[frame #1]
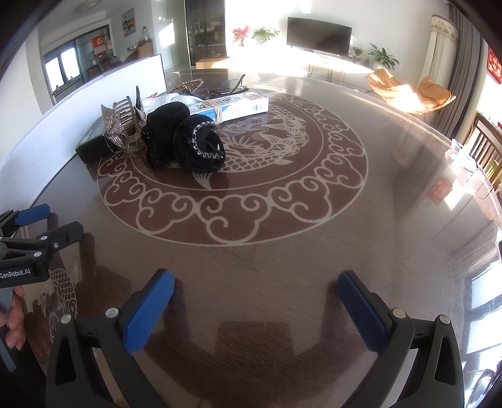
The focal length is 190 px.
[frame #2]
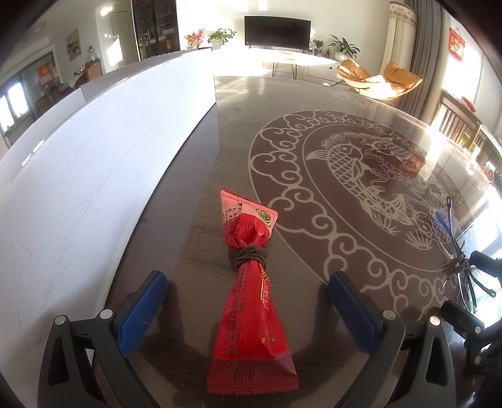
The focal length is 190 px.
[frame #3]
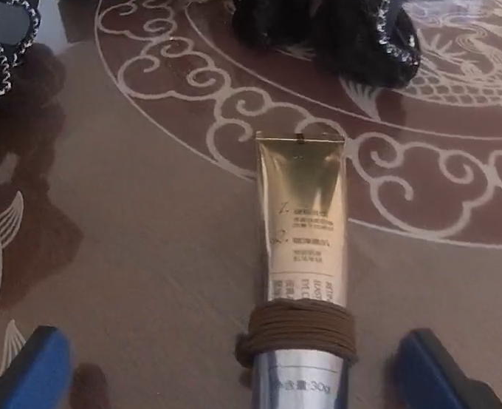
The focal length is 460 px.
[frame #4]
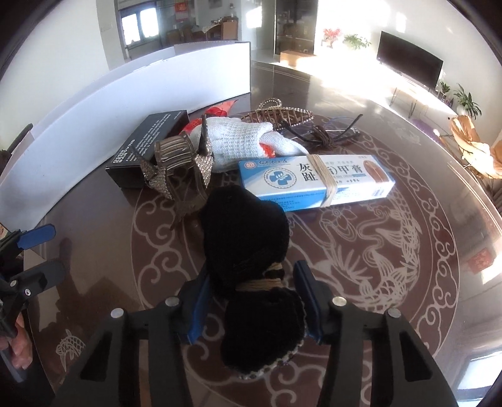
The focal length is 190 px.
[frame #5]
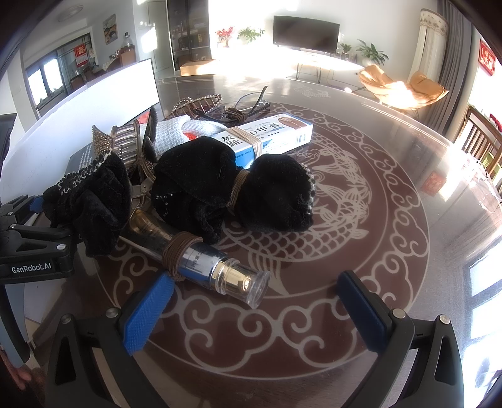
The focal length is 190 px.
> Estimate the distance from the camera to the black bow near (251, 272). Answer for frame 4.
9.5cm
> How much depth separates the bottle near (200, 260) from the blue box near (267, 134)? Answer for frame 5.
6.8cm
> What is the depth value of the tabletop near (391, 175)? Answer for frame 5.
17.4cm
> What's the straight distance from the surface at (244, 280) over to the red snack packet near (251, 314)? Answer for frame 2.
1.8cm
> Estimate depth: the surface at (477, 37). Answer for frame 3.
21.8cm
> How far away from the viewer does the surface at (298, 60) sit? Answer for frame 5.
185.8cm
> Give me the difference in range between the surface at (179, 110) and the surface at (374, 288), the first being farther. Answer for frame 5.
7.2cm
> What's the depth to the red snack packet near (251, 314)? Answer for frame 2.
7.6cm
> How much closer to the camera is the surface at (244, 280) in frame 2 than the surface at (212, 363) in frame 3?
3.0cm
